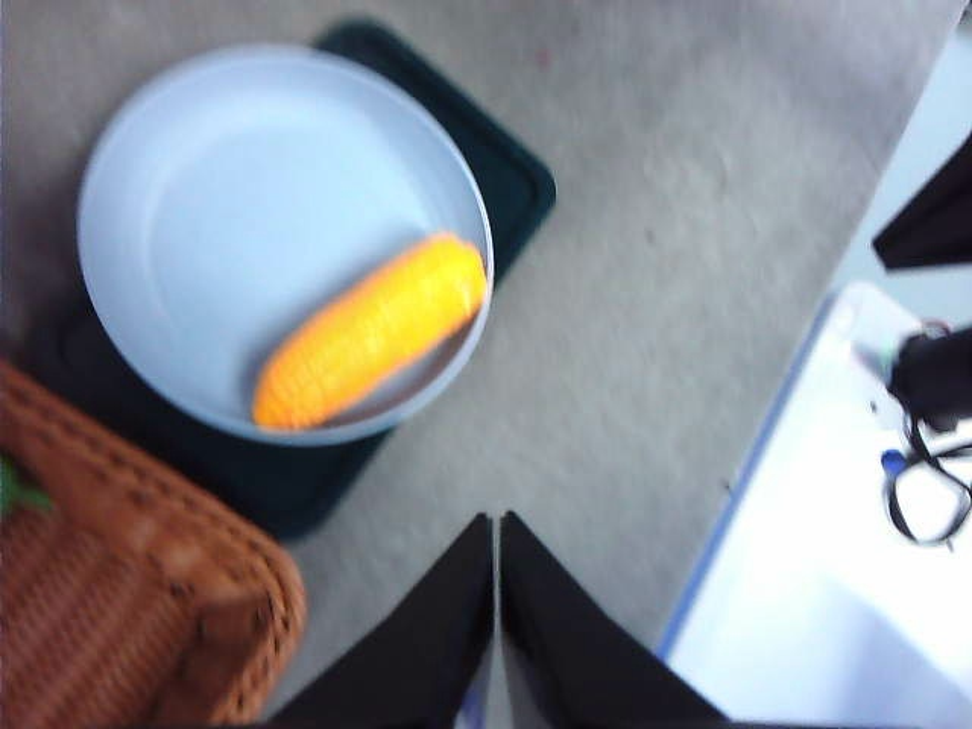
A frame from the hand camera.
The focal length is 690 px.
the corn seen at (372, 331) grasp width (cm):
4.9
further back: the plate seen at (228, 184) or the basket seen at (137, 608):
plate
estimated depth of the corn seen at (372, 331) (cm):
34.2
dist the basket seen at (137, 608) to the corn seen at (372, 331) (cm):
16.6
